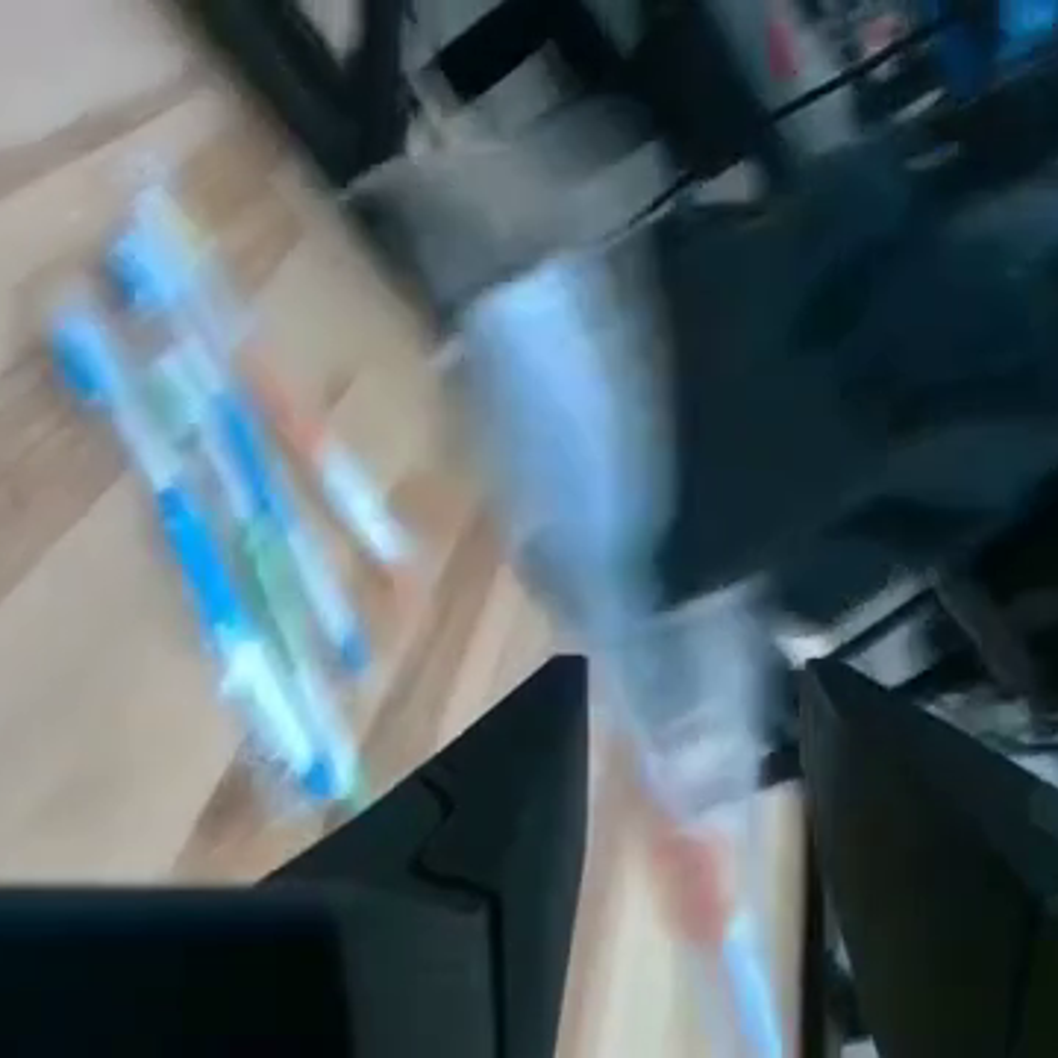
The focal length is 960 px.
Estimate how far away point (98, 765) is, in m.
0.282
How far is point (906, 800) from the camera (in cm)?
7.6
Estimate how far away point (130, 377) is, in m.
0.341
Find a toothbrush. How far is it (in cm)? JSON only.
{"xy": [257, 689], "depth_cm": 33.8}
